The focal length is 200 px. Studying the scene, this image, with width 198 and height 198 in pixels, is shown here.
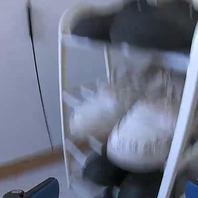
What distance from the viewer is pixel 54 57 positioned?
619 millimetres

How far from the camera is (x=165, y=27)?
8.67 inches

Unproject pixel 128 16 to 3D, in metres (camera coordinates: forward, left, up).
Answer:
(0.238, -0.034, 0.108)

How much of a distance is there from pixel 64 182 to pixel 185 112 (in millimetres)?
587

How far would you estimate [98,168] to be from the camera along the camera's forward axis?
1.354 feet

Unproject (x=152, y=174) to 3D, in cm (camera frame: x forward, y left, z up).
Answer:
(35.7, -10.3, -14.6)

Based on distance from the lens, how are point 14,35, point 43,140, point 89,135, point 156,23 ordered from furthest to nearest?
point 43,140
point 14,35
point 89,135
point 156,23

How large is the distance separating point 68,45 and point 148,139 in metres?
0.459

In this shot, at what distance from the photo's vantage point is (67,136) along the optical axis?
0.601 m

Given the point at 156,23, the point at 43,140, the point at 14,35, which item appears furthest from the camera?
the point at 43,140

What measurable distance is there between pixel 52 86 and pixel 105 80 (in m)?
0.179

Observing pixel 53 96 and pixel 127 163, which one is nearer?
pixel 127 163

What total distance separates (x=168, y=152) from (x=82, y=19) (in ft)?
0.808

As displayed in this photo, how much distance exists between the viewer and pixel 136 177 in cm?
36.3

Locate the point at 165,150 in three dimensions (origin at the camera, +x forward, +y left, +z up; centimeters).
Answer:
(26.5, -9.6, -7.3)

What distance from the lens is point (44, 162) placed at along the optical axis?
0.745m

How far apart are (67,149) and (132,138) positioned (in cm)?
39.6

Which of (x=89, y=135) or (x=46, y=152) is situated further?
(x=46, y=152)

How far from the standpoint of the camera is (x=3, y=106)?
1.982 ft

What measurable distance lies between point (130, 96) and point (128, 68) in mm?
58

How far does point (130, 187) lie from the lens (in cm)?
35.8

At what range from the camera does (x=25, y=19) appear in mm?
539
